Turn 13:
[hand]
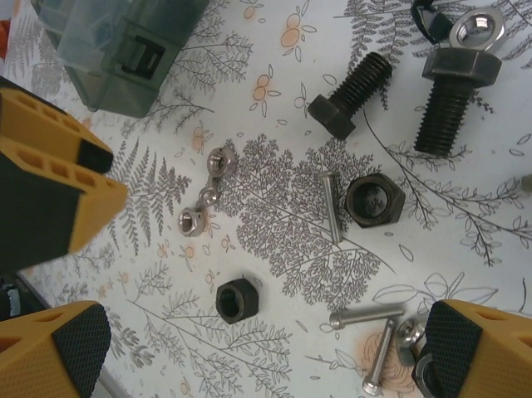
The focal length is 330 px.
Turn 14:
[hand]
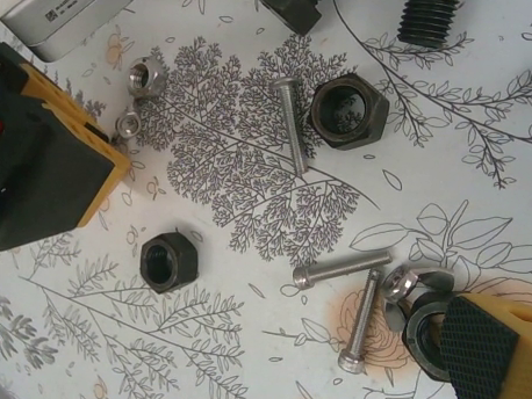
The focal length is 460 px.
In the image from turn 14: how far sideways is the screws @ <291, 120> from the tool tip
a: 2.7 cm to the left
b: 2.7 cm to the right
b
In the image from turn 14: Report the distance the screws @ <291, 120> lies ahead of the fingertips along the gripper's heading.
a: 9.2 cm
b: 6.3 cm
a
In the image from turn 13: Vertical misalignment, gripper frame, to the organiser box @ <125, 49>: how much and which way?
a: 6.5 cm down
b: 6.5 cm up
b
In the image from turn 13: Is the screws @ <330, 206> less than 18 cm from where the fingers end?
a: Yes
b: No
a
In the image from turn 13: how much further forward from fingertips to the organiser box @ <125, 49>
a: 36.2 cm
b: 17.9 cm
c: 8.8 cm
b
